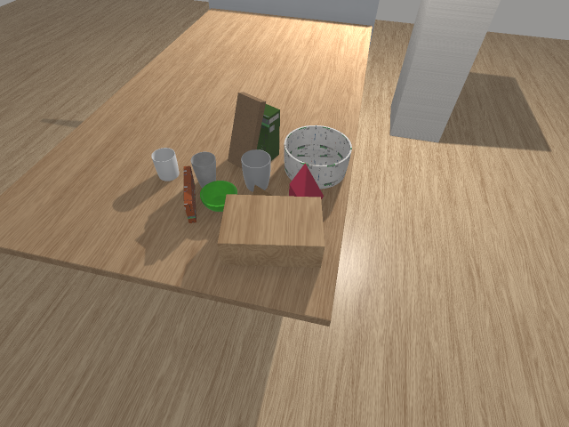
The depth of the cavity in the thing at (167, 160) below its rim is 0.072 meters.
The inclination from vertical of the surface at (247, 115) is 20 deg.
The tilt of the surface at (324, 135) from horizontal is 89 deg.
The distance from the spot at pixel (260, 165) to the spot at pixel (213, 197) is 0.167 meters.
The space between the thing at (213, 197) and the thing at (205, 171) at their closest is 0.014 meters.
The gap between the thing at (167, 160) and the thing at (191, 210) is 0.050 meters.
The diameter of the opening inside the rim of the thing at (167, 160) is 0.063 meters.
